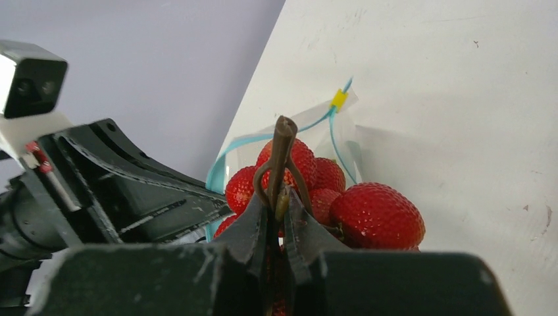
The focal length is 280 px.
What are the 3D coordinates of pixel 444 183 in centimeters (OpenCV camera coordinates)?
(19.5, 2.9, 32.4)

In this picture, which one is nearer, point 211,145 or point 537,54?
point 537,54

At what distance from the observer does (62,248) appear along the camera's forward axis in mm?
199

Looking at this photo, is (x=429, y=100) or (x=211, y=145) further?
(x=211, y=145)

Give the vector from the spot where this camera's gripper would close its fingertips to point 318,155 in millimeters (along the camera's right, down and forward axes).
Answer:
(71, -23, 323)

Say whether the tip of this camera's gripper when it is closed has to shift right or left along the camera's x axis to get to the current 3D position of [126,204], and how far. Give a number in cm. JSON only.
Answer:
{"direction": "left", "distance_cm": 10.4}

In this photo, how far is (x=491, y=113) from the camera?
0.310 metres

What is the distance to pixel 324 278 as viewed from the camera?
3.1 cm

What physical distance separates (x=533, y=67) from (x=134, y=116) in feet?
2.255

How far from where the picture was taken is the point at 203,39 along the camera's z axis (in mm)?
687

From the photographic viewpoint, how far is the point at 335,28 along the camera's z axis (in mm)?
547

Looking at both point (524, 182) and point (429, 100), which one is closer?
point (524, 182)

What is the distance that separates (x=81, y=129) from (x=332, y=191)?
0.173 metres

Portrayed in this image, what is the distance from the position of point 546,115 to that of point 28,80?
437mm

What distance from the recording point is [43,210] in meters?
0.185

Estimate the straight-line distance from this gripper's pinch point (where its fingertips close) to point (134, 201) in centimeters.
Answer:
11.1

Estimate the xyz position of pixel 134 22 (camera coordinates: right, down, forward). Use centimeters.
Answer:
(-29.8, -28.6, 59.6)

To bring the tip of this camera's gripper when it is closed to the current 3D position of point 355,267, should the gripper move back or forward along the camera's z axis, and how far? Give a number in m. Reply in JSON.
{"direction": "back", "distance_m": 0.118}

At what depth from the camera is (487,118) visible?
0.311 meters

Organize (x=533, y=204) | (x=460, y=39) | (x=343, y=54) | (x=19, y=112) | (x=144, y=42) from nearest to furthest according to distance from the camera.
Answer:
(x=19, y=112)
(x=533, y=204)
(x=460, y=39)
(x=343, y=54)
(x=144, y=42)

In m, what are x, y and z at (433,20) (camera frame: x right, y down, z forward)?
(0.223, -0.195, 0.396)

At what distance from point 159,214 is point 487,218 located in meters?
0.311

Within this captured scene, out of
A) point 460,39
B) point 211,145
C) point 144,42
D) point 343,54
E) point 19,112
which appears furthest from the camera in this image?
point 211,145

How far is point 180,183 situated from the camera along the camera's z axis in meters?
0.204

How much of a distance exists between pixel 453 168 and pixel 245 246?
325 mm

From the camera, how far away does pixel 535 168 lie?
0.886ft

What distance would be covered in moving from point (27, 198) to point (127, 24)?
0.524 meters
